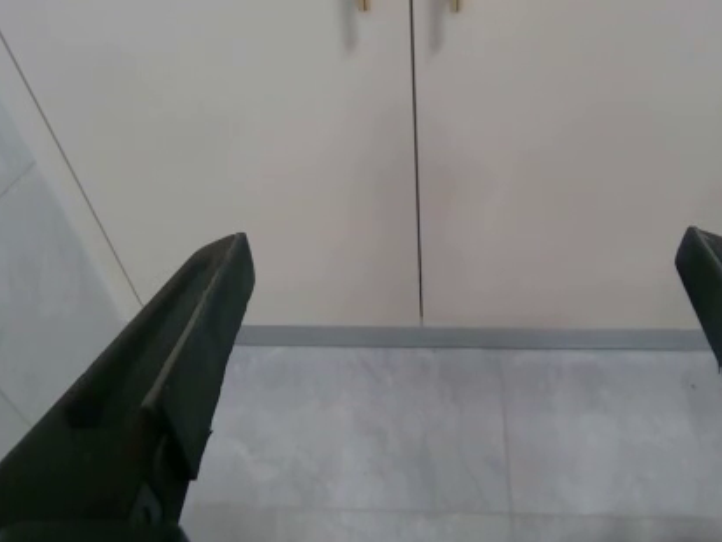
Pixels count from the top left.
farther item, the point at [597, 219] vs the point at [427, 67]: The point at [597, 219].
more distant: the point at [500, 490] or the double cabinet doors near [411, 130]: The point at [500, 490].
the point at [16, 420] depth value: 26.2 in.
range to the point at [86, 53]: 23.3 in.
